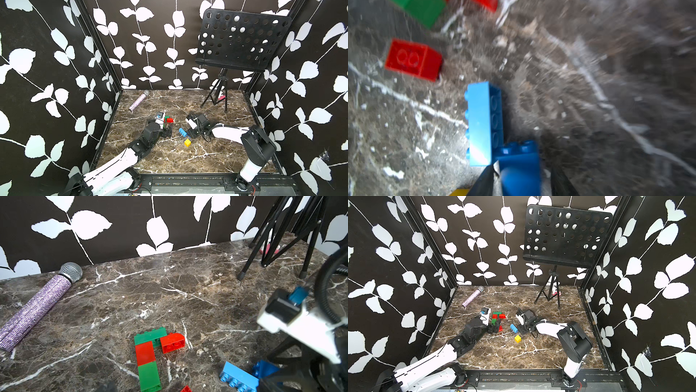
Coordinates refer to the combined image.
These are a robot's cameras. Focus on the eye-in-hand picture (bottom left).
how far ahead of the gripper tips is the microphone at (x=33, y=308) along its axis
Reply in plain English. About 217mm along the axis.
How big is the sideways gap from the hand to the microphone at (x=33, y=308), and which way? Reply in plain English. 333mm to the left or so.
